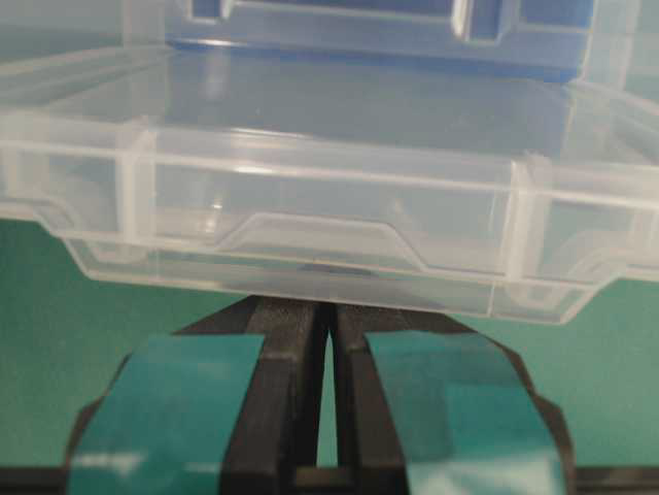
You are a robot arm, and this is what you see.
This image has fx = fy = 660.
How far back from the lens is the point at <42, 430>? No need to be exact. Answer in a sentence.
The range from the camera to the point at <42, 430> is 0.33 m.
What's the range from the camera to the point at <71, 315>? No need to be exact. Answer in a sentence.
In this image, the depth of the point at <71, 315> is roughly 0.31 m.
Let me know the depth of the point at <116, 317>. No need to be exact. Answer in a sentence.
The camera is separated from the point at <116, 317> by 0.30 m.
Compute the depth of the point at <542, 353> in camera coordinates. No need to be exact. Answer in a sentence.
The point at <542, 353> is at a depth of 0.29 m.
